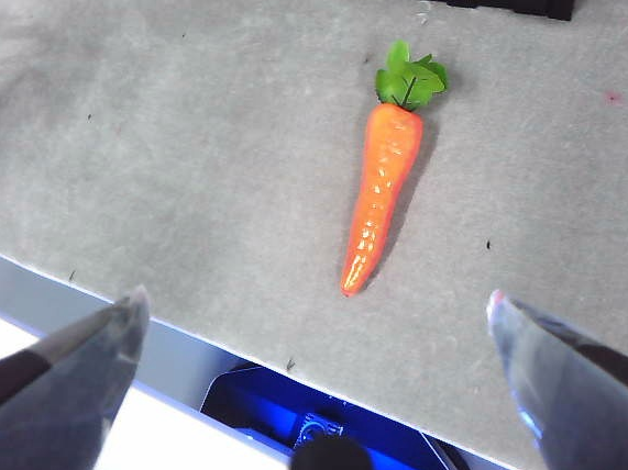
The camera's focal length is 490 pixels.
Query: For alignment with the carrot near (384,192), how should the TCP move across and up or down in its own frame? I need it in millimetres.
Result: right by 44 mm, down by 43 mm
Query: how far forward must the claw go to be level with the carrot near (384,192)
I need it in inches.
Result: approx. 8.5 in
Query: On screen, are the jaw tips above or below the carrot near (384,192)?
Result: below
